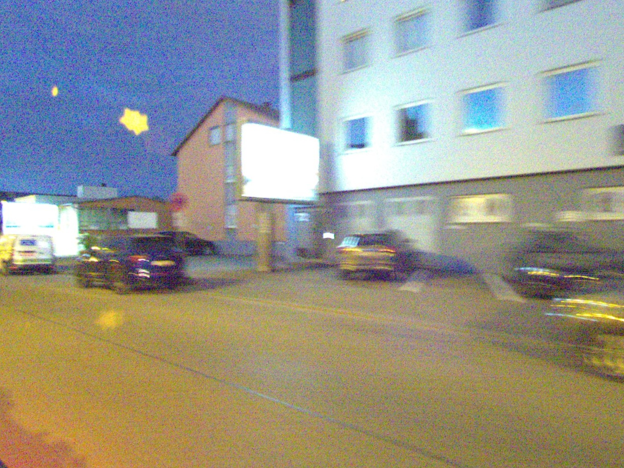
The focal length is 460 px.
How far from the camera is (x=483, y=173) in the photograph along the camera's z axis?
47.9 ft

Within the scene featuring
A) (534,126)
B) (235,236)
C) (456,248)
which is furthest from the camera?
(235,236)

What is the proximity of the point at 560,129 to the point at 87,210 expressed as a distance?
45281mm

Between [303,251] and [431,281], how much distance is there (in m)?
10.4

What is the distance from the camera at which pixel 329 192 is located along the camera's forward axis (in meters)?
19.8

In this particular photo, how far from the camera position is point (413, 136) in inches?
685

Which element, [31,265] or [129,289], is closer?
[129,289]

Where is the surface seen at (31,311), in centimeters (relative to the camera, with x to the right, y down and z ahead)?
(-557, 151, 950)

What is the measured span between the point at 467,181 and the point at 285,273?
6.95 meters

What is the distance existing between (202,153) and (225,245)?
23.3 ft

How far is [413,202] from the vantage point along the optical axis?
661 inches

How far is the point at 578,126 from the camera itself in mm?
12565

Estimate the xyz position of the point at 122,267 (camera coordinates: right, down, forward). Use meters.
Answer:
(-5.07, 0.87, 12.62)

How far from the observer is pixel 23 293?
42.5 feet

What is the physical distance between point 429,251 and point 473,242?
5.68ft

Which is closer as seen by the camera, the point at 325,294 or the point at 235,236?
the point at 325,294

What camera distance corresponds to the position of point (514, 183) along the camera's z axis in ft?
46.5

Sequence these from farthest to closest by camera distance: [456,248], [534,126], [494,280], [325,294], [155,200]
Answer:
1. [155,200]
2. [456,248]
3. [534,126]
4. [494,280]
5. [325,294]

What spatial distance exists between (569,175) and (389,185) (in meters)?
6.45

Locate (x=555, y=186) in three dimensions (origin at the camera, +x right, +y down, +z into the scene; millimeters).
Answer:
(7348, -1401, 13263)

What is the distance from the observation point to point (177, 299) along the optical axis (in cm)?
1137

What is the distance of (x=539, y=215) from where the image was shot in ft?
44.6

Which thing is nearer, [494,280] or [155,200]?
[494,280]
